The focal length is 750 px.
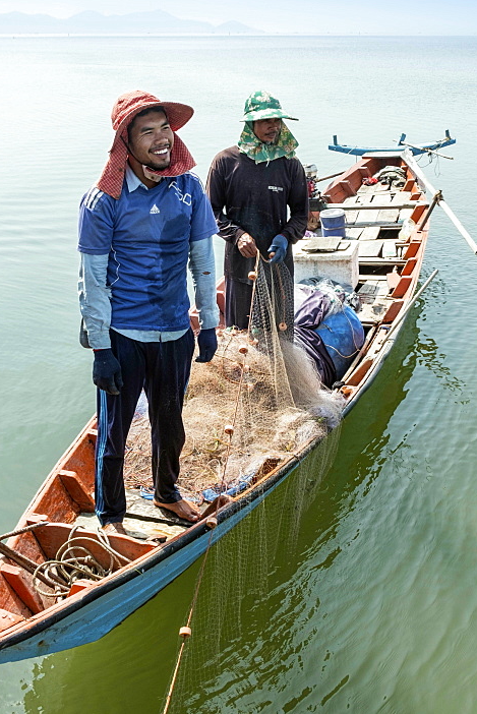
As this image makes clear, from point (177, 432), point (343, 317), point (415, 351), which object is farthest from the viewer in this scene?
point (415, 351)

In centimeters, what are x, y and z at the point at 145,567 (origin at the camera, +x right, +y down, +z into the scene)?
(-45, 100, 367)

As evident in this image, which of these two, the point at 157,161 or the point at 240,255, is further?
the point at 240,255

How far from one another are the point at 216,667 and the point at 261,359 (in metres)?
1.96

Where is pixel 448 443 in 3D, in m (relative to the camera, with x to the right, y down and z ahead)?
(1.85, 0.76, 6.69)

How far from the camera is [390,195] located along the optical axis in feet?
36.5

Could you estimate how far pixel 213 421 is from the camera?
16.6 ft

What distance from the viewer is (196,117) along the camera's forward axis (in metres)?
27.5

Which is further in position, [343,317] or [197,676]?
[343,317]

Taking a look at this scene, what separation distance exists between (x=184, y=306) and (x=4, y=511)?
2889 millimetres

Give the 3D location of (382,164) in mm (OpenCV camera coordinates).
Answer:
(2511, -3355, 12850)

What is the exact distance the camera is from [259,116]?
4.90 metres

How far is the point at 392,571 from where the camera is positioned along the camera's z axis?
5.22 meters

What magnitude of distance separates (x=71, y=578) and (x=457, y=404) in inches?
179

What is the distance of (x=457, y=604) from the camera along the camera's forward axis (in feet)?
16.1

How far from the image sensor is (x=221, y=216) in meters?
5.31

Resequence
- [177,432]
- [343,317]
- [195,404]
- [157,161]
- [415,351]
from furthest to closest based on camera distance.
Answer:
1. [415,351]
2. [343,317]
3. [195,404]
4. [177,432]
5. [157,161]

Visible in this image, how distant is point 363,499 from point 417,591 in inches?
41.0

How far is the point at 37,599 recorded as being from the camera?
3779 millimetres

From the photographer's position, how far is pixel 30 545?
401cm

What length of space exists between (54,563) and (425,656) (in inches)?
89.0

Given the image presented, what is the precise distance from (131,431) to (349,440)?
2416mm

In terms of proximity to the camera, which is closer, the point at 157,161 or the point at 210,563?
the point at 157,161
